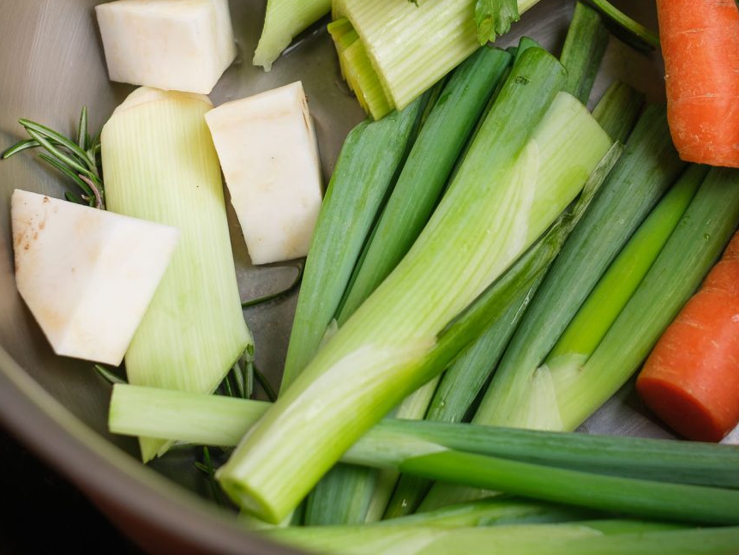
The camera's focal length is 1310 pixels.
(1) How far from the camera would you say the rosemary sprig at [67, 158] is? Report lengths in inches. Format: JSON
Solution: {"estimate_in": 13.4}
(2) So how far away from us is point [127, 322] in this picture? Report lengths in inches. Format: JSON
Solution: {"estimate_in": 12.4}
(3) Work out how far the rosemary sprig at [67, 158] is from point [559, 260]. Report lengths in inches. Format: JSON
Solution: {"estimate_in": 5.1}
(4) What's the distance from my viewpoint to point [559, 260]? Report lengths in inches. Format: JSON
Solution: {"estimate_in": 13.4}
